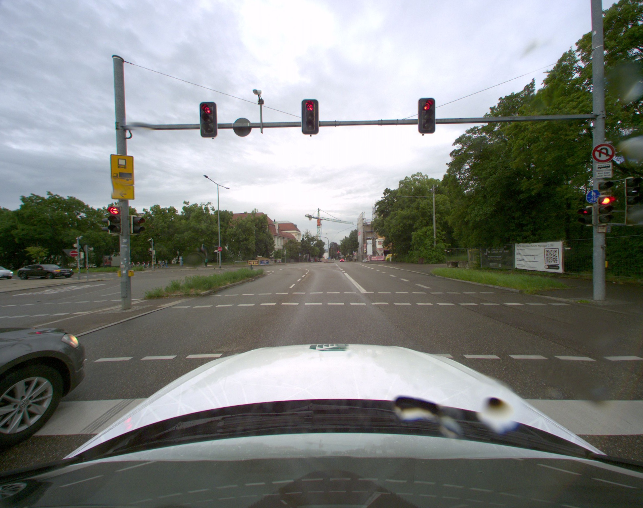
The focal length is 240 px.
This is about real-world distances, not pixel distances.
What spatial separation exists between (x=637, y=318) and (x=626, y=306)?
4.07ft

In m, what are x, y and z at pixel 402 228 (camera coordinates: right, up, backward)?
(11.94, 3.77, -37.53)

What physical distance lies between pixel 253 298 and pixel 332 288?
359 centimetres

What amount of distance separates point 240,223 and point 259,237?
8257mm

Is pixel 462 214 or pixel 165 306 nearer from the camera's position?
pixel 165 306

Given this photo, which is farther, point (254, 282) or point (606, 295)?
point (254, 282)

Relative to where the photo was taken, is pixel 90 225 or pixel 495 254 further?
pixel 90 225

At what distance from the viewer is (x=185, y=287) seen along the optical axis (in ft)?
34.8

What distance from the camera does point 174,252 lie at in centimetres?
6015

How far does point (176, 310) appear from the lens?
7.22 meters

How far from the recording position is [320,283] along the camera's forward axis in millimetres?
12995

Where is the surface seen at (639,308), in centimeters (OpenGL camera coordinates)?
(826, -147, -634)

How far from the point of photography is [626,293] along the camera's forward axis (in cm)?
820

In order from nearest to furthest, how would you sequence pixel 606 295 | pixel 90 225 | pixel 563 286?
pixel 606 295, pixel 563 286, pixel 90 225

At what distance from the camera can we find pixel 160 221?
48.5m

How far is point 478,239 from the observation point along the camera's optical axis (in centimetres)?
1825

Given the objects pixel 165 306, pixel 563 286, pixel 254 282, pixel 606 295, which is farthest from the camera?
pixel 254 282

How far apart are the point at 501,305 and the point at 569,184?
799 centimetres

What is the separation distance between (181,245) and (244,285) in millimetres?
44685

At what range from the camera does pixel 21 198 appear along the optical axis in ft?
133

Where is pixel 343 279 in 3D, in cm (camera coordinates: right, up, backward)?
(109, -164, -1483)

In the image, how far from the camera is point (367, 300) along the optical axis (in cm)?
800

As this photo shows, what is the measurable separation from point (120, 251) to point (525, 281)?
68098 mm
